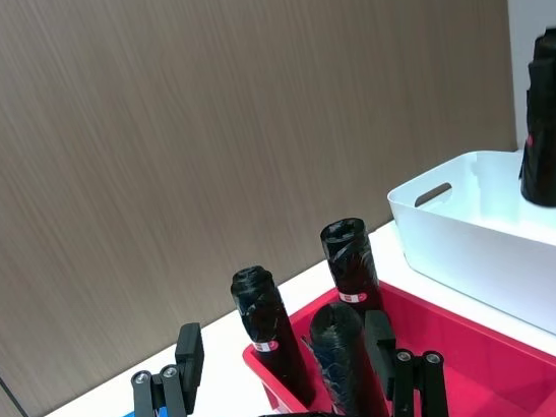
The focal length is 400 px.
Depth to the spot at pixel (406, 285), please. Tell me briefly.
=> 56.4 centimetres from the camera.
Depth to the spot at pixel (447, 269), please. Tell me briefly.
=> 51.5 centimetres from the camera.
Depth to the spot at pixel (455, 356), please. Tell me briefly.
=> 39.6 centimetres from the camera.
